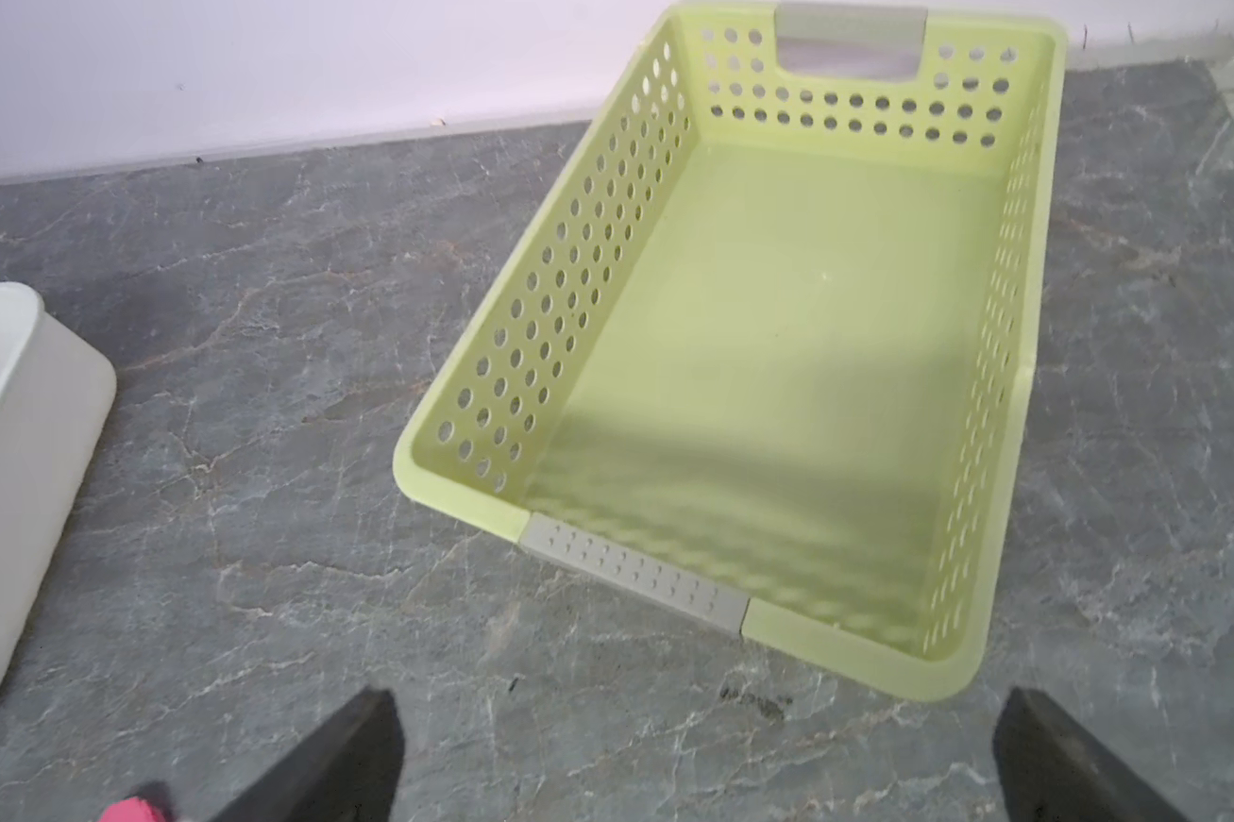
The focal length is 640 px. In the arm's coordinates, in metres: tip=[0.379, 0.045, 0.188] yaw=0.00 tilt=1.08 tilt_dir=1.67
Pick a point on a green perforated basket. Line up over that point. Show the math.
Green perforated basket: pixel (467, 367)
Spot straight below the gripper: (776, 786)
Gap right in the picture ≈ -0.109 m
Gap up in the picture ≈ 0.134 m
Picture right, in the arm's axes = (cos(yaw), sin(yaw)) = (cos(0.00), sin(0.00)) = (1.000, 0.000)
Picture up, in the arm's axes = (-sin(yaw), cos(yaw)) = (0.000, 1.000)
Move = gap right * picture right + gap up * picture up = -0.109 * (1.000, 0.000) + 0.134 * (0.000, 1.000) = (-0.109, 0.134) m
Goal = tip + move = (0.379, 0.045) + (-0.109, 0.134) = (0.270, 0.179) m
Length of the move = sqrt((-0.109)^2 + 0.134^2) = 0.173 m
Already lined up (within 0.02 m)? 0.173 >= 0.02, so no
